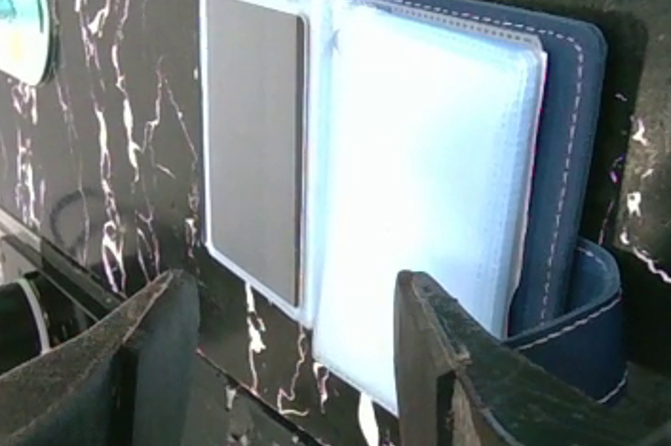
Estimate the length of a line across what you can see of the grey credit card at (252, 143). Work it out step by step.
True size ~ 8.6 cm
Edge pixels: (250, 278), (256, 5)
Size in the image = sqrt((256 - 250)**2 + (278 - 5)**2) = 273 px
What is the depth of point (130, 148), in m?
0.353
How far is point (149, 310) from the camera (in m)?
0.120
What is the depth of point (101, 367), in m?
0.096
